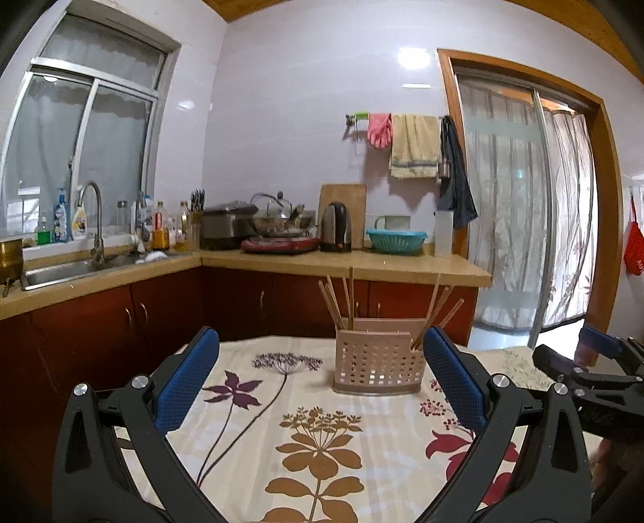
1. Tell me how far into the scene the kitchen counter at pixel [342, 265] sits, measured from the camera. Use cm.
83.6 cm
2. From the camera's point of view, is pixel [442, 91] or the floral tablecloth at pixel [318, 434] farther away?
pixel [442, 91]
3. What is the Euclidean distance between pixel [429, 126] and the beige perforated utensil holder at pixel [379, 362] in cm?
119.3 cm
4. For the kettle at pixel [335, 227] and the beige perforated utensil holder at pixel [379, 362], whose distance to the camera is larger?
the kettle
